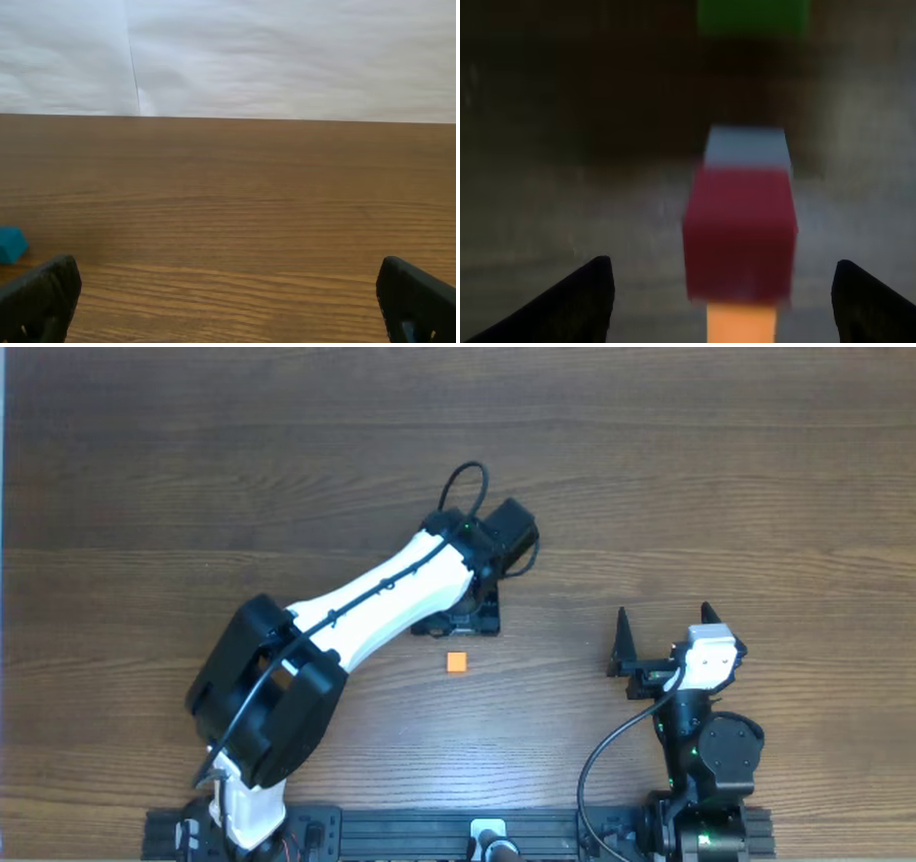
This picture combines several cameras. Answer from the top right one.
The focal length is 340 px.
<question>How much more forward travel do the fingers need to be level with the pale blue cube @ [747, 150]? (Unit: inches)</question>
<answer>1.0 inches</answer>
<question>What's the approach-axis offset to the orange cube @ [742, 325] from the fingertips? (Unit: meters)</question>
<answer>0.012 meters</answer>
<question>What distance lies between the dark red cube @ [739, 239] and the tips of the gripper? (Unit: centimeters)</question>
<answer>2.7 centimeters</answer>
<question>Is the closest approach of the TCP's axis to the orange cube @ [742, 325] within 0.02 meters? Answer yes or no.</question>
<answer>no</answer>
